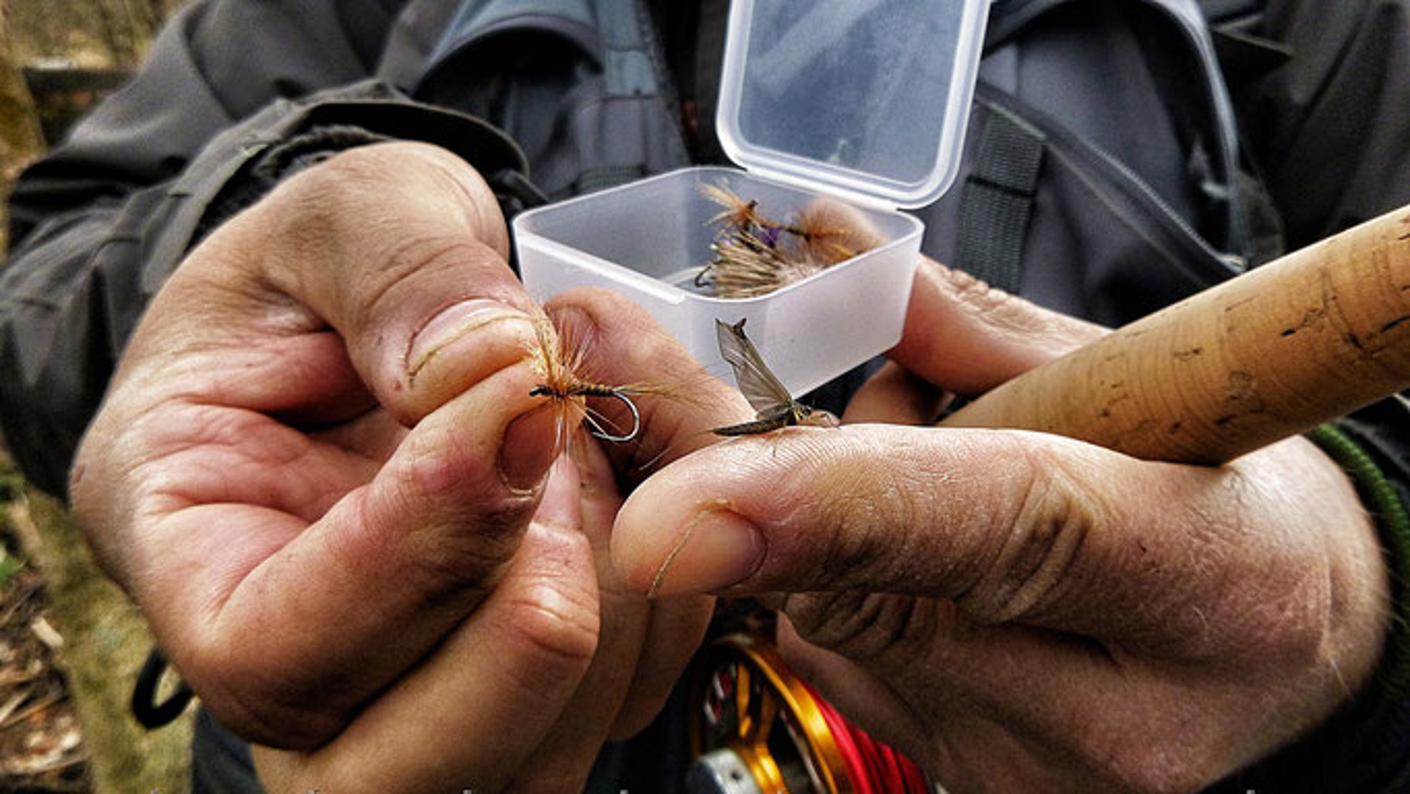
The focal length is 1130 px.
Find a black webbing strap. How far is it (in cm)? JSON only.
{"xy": [999, 199], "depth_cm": 33.5}
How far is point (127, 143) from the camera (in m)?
0.43
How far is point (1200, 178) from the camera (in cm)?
33.7
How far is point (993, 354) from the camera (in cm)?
29.0
